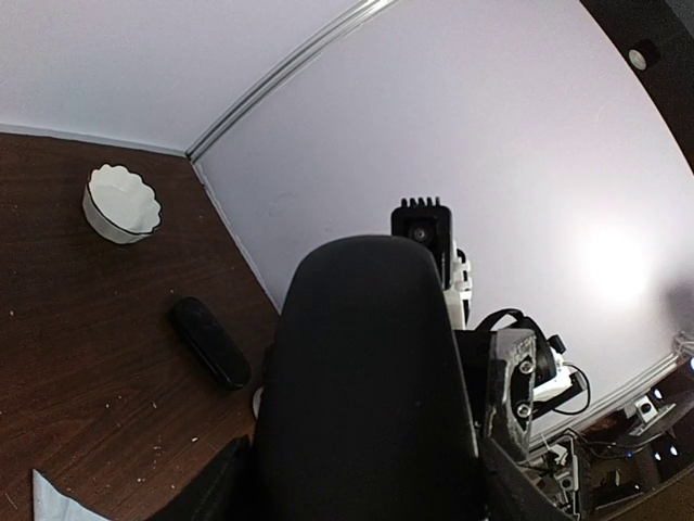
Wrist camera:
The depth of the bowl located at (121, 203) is 502 millimetres.
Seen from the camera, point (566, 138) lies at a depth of 621 millimetres.
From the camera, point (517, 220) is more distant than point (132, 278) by 208 millimetres.
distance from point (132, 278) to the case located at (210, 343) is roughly 152 millimetres
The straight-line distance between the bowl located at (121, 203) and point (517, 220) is 720 millimetres.
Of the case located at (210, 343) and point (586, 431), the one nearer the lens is the case located at (210, 343).
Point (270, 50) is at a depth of 664 millimetres.
